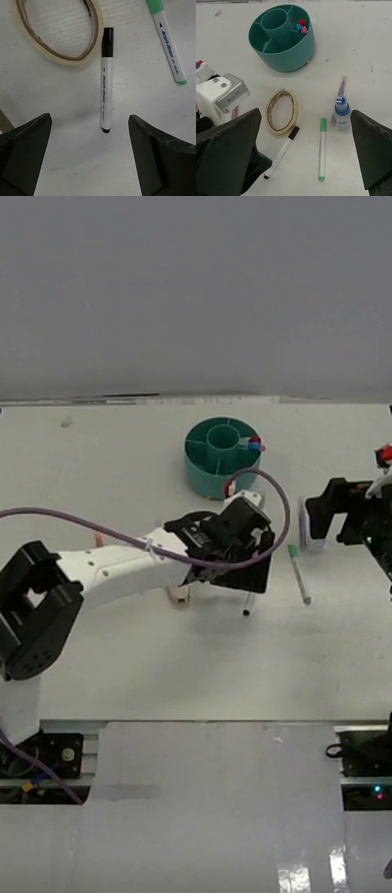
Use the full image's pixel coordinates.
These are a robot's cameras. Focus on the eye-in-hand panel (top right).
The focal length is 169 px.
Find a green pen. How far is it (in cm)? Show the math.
Pixel: (322, 149)
Opposite edges: (321, 181), (324, 117)
Size in pixels = sqrt((324 - 321)^2 + (181 - 117)^2) = 64 px
Physical size: about 12.5 cm
Depth = focal length * physical size / size in pixels = 169 * 12.5 / 64 = 33.0 cm
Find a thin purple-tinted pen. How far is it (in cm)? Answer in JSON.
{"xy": [342, 86], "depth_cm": 39.2}
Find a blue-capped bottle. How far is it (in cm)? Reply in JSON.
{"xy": [341, 112], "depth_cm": 26.7}
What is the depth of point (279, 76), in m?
0.444
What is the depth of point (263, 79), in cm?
45.0
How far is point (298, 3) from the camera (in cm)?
54.8
